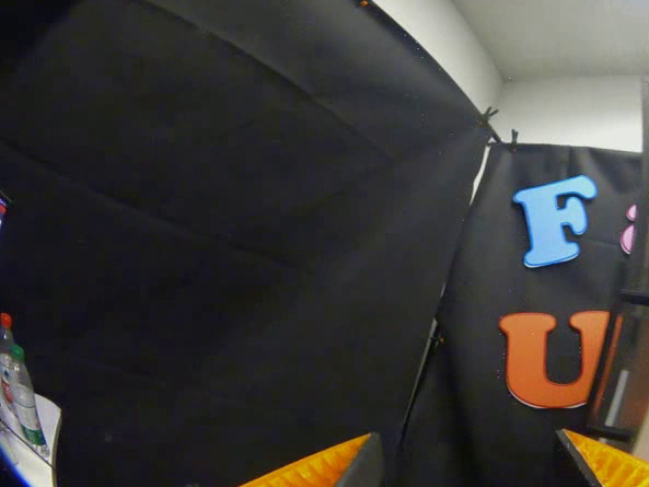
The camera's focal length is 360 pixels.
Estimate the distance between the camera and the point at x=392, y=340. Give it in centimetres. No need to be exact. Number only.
88
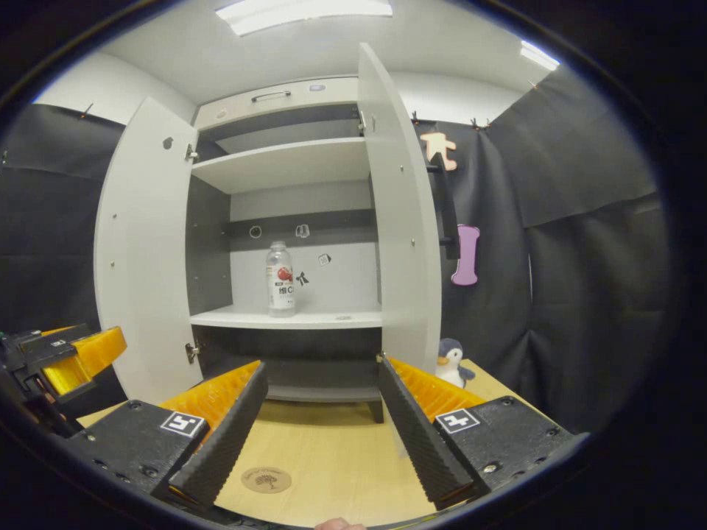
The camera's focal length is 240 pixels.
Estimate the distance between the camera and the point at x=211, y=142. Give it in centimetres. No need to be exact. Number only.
54
